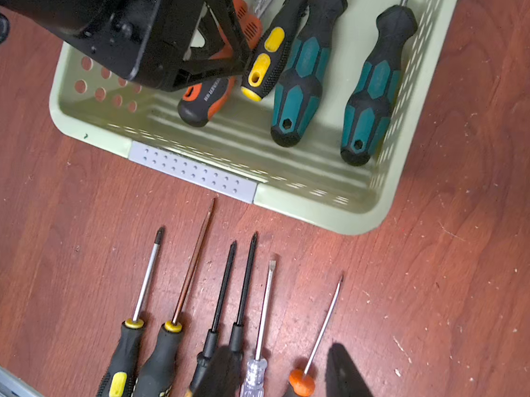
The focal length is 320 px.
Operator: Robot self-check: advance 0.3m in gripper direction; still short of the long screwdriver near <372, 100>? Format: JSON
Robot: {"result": false}
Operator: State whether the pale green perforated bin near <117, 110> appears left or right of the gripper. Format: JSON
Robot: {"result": "left"}
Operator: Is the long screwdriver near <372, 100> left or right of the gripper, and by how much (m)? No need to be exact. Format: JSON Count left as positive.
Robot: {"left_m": -0.05}
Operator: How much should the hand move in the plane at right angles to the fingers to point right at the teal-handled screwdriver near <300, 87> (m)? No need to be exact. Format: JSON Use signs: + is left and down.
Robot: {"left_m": -0.01, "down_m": -0.05}
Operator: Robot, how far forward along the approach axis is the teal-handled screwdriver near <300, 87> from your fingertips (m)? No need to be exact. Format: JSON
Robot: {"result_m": 0.15}
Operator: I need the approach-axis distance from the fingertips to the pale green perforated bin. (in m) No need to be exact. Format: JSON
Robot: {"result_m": 0.18}
